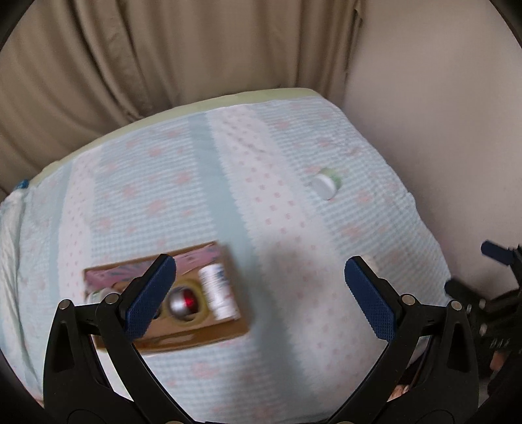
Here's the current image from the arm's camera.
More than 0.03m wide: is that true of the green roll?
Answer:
yes
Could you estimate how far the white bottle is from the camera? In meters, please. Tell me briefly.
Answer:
It's roughly 0.337m from the lens.
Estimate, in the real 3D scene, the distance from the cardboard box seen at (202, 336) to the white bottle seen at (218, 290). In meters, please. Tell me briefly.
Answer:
About 0.093m.
